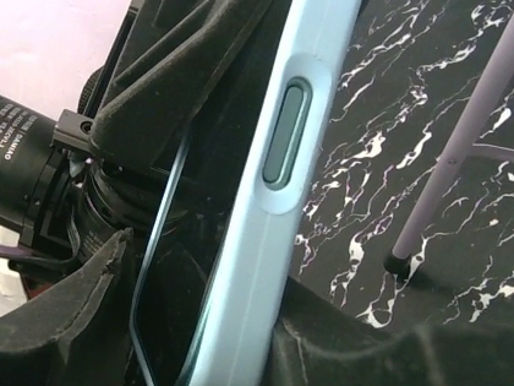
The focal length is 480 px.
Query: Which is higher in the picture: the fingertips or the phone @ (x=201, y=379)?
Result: The fingertips are higher in the picture.
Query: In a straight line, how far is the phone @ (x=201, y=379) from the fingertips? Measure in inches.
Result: The phone @ (x=201, y=379) is 2.8 in away.
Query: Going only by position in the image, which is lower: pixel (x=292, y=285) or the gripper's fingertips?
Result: In the image, pixel (x=292, y=285) appears lower than the gripper's fingertips.
